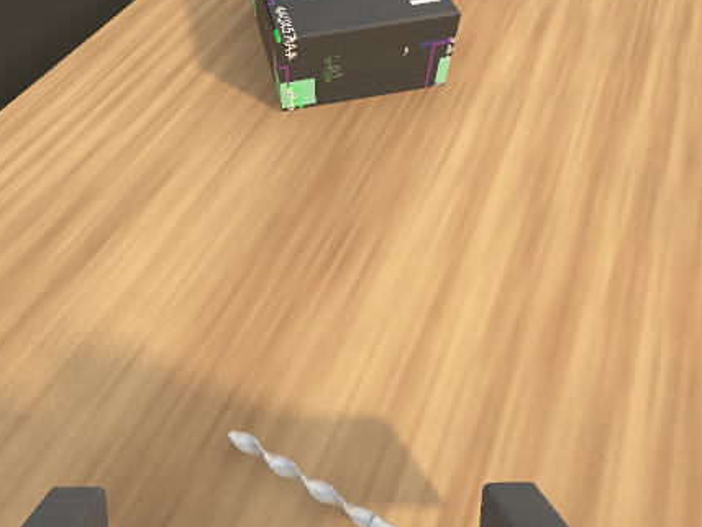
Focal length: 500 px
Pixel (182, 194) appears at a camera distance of 0.14 m.
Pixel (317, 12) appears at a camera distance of 0.15 m.
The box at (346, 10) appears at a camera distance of 0.15 m.
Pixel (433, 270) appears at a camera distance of 0.13 m.
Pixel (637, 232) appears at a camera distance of 0.14 m.
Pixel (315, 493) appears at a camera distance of 0.09 m.
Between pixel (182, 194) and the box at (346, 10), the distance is 0.07 m.
